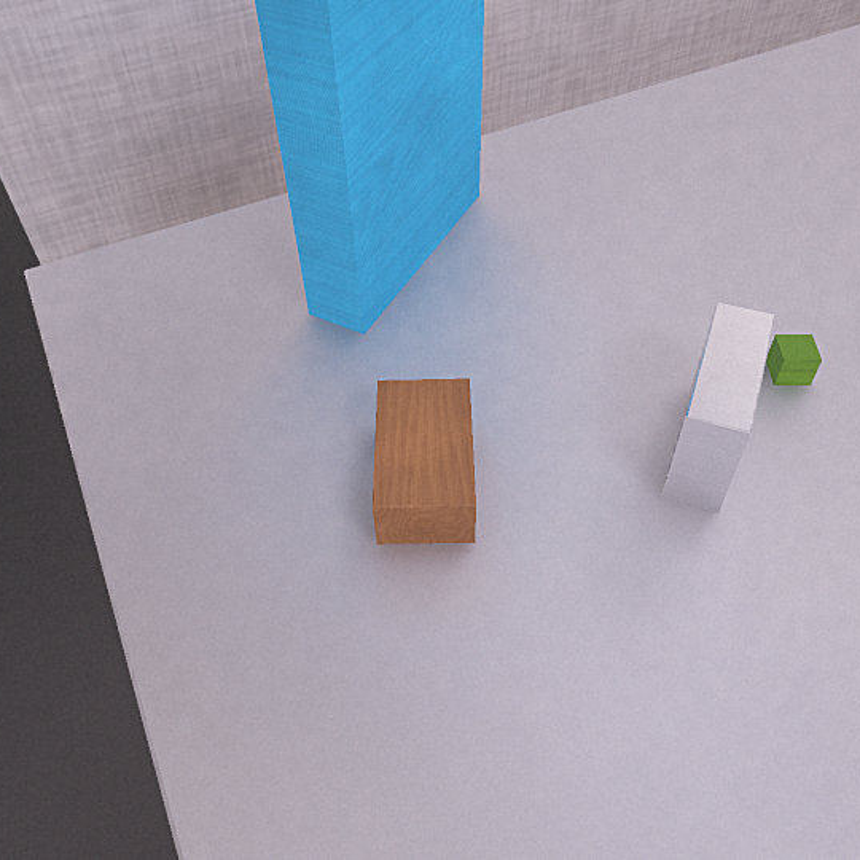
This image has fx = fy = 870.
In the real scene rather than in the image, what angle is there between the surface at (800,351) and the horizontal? Roughly 0 deg
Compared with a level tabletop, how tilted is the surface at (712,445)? Roughly 90 deg
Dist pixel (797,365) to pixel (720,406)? Roughly 10.5 cm
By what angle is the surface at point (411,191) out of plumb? Roughly 0 deg
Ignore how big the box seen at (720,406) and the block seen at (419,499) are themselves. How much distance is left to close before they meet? Roughly 9.2 cm
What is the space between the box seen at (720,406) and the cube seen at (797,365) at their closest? Roughly 2.1 cm
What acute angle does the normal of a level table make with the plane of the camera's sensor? Roughly 50 deg
